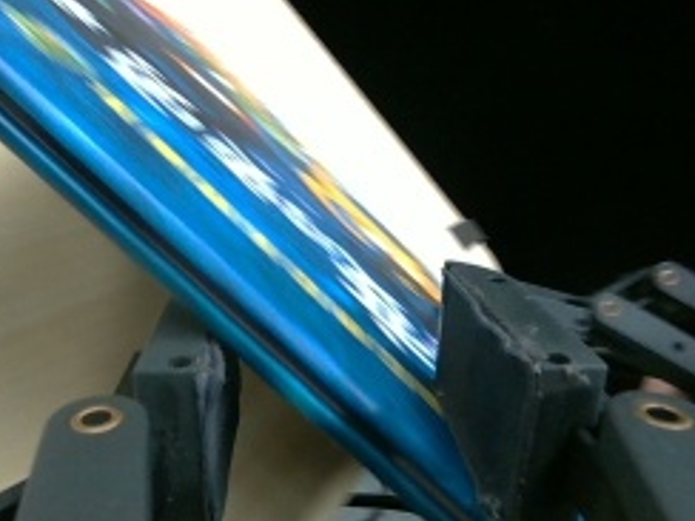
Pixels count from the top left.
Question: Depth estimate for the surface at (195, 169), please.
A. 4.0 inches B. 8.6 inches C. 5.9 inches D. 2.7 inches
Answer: A

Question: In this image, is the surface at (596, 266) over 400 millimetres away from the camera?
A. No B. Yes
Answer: B

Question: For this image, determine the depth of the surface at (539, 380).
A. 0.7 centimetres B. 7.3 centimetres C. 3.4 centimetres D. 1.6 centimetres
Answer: B

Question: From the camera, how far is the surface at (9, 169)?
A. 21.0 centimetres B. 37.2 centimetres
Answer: A

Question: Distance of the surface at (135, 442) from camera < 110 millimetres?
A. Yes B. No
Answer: A

